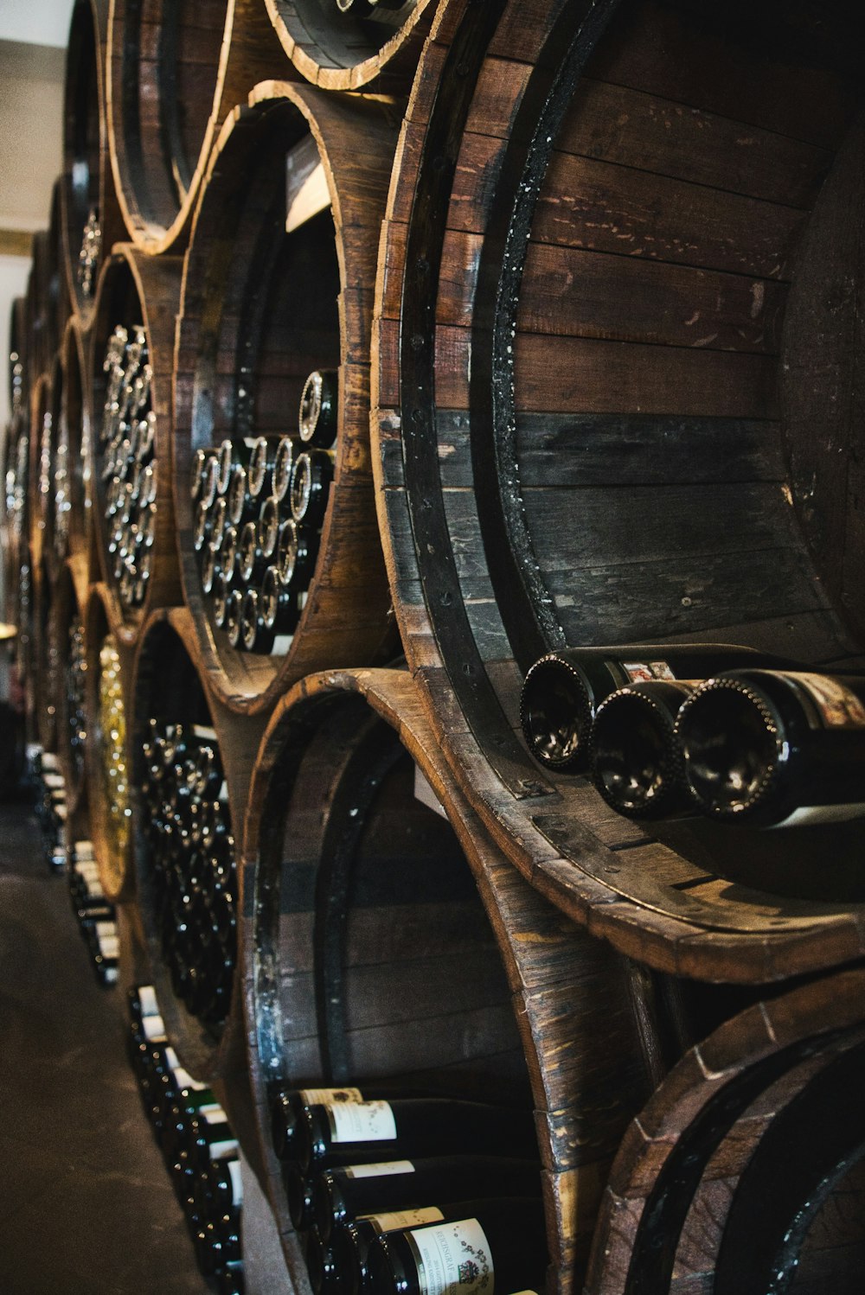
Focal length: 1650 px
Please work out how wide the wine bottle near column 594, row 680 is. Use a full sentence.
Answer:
The physical width of the wine bottle near column 594, row 680 comes out to 7.7 cm.
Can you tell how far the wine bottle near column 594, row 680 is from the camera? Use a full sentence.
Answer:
The wine bottle near column 594, row 680 sits 103.5 cm from the camera.
